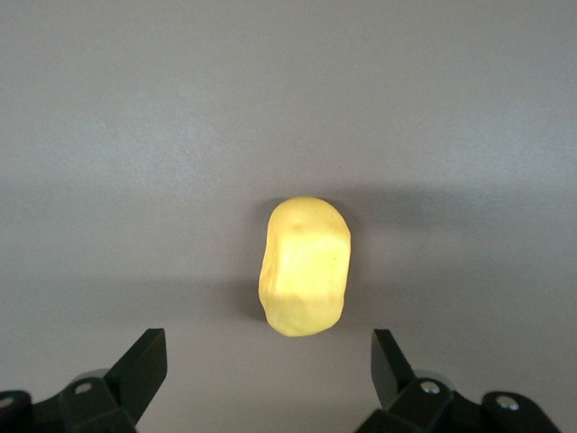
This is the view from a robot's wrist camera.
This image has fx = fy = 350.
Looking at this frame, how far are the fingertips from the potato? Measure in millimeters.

63 millimeters

